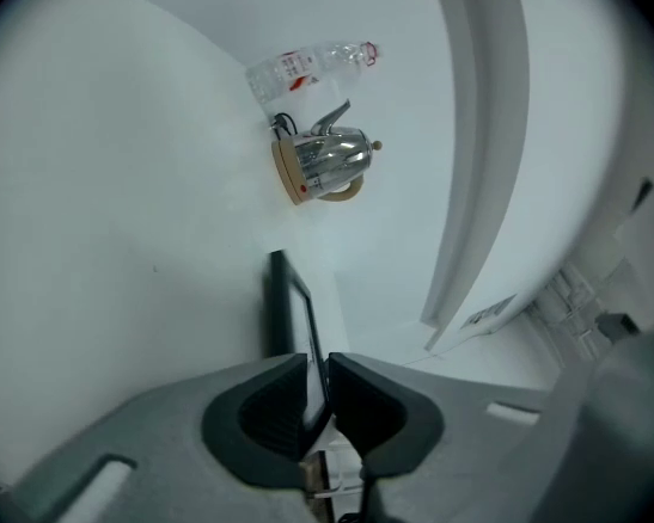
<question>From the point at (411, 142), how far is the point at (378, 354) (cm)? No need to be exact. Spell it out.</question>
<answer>One hundred eighty-eight centimetres.</answer>
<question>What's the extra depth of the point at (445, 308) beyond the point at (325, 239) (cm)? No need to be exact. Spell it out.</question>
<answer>Fifty-three centimetres.</answer>
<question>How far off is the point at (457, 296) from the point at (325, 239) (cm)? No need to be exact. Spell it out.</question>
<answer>Ninety-six centimetres.</answer>
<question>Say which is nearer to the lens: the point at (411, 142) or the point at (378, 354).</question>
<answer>The point at (411, 142).</answer>
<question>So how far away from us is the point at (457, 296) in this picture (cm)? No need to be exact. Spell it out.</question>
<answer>One hundred two centimetres.</answer>
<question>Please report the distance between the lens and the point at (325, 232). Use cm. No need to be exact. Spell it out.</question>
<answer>Sixty-eight centimetres.</answer>
